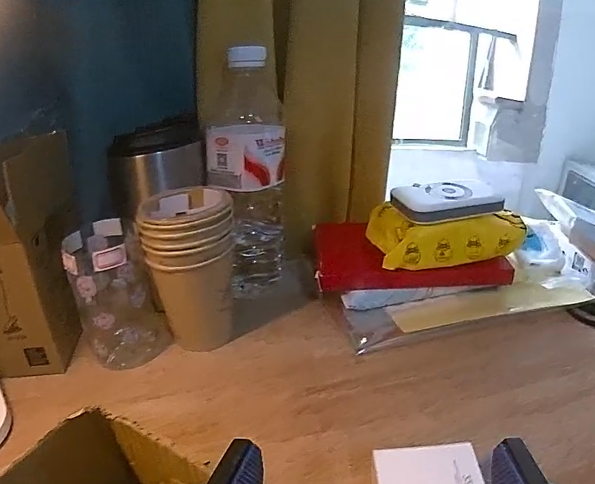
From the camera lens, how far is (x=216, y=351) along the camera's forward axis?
1.123 feet

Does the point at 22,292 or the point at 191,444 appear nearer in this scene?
the point at 191,444

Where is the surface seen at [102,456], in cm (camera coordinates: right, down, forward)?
(-10.9, 10.6, 20.1)

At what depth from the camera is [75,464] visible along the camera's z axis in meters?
0.188

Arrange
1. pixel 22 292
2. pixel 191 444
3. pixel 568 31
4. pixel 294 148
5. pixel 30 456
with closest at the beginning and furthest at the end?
pixel 30 456
pixel 191 444
pixel 22 292
pixel 294 148
pixel 568 31

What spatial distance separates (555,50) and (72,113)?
220.3 centimetres

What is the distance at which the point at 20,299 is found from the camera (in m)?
0.293

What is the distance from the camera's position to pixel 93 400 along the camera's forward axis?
0.296m

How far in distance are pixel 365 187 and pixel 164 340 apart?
0.245 meters

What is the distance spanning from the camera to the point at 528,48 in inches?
71.88

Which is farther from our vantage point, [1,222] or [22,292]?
[22,292]

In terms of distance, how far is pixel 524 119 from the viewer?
6.381 feet

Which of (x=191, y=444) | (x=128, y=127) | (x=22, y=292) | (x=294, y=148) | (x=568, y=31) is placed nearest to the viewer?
(x=191, y=444)

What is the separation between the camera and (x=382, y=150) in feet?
1.405

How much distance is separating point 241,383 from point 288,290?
13.0 cm

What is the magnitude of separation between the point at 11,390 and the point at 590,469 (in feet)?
1.436

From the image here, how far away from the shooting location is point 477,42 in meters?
1.941

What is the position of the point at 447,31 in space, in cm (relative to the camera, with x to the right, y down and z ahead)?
(67.0, -106.7, 193.3)

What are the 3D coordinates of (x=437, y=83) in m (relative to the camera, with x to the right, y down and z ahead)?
(0.659, -0.814, 2.058)

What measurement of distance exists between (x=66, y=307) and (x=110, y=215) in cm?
9.4

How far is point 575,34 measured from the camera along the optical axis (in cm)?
174.3

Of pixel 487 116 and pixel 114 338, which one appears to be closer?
pixel 114 338

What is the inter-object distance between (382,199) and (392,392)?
0.229 metres
